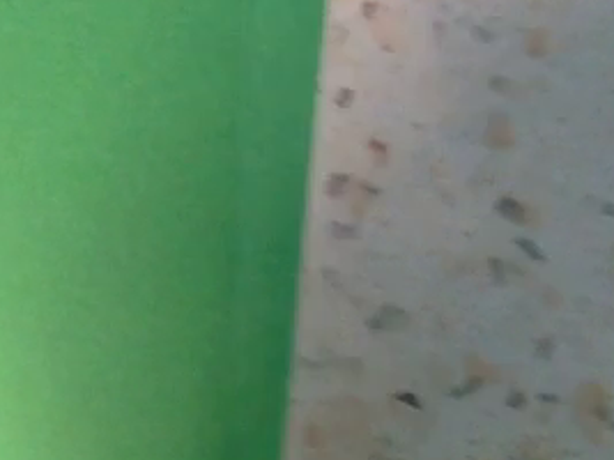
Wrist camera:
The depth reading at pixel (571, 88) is 80 millimetres.
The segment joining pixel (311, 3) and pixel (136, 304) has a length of 33 millimetres.
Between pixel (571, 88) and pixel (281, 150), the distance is 25 millimetres.
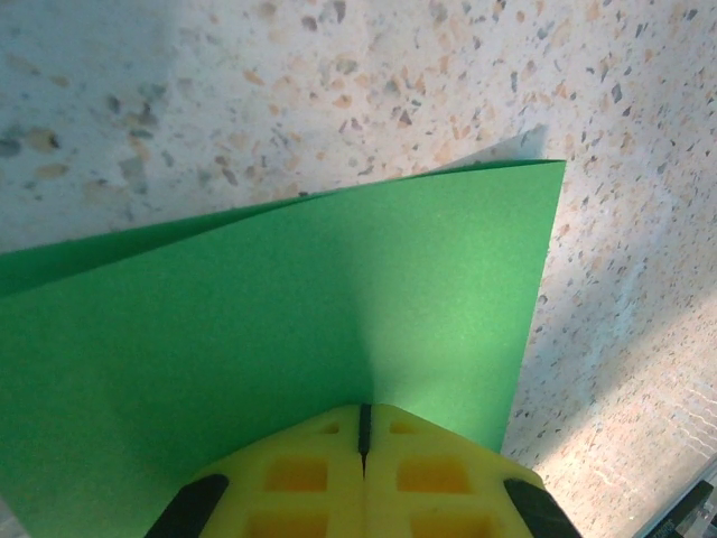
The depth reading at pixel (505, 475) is 63 millimetres.
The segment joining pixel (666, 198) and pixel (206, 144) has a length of 139 millimetres.
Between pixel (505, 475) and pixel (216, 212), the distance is 56 millimetres.
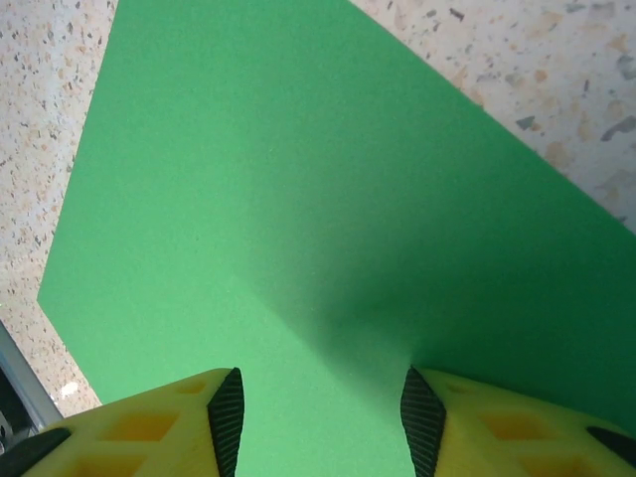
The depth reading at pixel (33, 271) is 197 millimetres.
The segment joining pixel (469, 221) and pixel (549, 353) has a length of 30 millimetres.
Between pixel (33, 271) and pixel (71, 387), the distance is 63 millimetres.
